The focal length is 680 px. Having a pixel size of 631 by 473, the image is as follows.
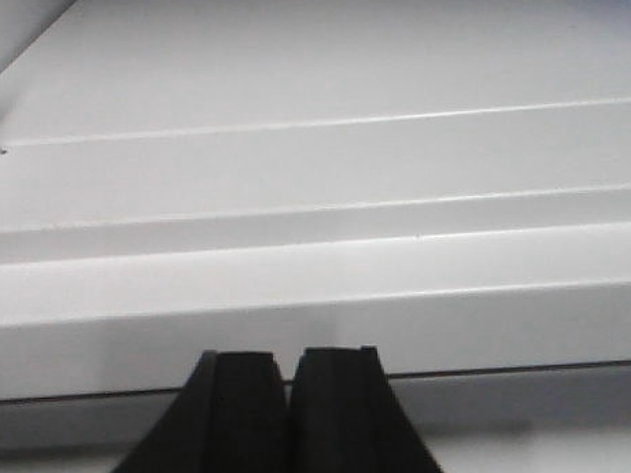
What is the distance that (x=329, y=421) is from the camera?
9.2cm

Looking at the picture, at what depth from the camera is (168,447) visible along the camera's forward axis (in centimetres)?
8.4

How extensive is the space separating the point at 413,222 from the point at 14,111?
155 millimetres

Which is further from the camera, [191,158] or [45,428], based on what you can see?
[191,158]

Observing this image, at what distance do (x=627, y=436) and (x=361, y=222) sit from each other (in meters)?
0.10

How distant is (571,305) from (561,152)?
55 mm

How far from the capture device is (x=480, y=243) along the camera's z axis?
165 mm

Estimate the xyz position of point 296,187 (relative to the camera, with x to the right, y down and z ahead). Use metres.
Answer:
(-0.005, -0.013, 0.180)

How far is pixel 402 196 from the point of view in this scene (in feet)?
0.57

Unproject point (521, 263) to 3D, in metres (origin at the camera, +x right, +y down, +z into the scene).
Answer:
(0.047, 0.006, 0.157)

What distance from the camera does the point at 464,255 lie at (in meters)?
0.16

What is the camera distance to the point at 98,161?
0.656ft

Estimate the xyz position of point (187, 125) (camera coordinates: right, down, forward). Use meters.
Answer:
(-0.042, -0.037, 0.222)

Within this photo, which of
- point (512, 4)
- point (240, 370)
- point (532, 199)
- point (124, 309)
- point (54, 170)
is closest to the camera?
point (240, 370)

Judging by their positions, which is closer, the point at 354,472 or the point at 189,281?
the point at 354,472

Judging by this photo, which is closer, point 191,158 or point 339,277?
point 339,277

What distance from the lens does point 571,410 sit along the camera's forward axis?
0.17m

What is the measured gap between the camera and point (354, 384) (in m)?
0.10

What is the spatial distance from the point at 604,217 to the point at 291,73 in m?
0.14

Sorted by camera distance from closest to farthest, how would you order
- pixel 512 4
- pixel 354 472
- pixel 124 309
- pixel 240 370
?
pixel 354 472, pixel 240 370, pixel 124 309, pixel 512 4

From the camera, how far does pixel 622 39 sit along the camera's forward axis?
0.28 m

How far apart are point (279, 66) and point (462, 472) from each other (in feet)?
0.55

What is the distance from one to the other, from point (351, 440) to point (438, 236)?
89mm
